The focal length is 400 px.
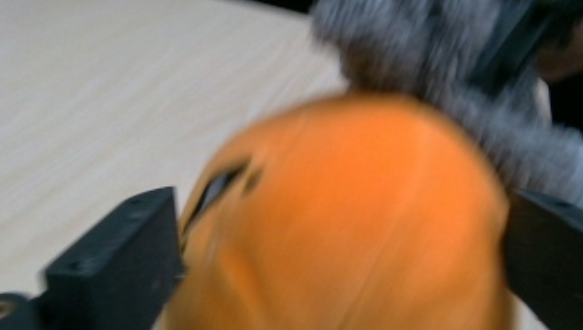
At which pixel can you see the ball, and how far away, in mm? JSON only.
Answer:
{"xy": [338, 256], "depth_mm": 87}

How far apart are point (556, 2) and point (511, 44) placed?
0.059 ft

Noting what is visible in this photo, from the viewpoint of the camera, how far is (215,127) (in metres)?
0.294

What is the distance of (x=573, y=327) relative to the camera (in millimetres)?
68

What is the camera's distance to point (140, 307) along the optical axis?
7.2 cm

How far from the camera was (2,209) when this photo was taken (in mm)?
220

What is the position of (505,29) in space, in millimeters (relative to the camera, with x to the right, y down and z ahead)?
(65, -41, 118)

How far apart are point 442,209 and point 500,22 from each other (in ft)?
0.213

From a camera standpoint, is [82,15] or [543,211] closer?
[543,211]

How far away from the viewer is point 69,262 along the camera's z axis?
6.1 cm

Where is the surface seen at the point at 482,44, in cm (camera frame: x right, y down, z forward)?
(5.6, -3.5, 11.4)

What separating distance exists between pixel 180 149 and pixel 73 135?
7.5 centimetres

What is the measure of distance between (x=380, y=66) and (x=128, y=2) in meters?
0.451

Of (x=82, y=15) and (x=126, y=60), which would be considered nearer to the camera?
(x=126, y=60)

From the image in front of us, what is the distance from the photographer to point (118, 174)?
9.75 inches

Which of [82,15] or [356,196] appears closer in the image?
[356,196]

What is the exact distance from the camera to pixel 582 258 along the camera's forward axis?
0.066m

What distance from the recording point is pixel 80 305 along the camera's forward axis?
58 mm
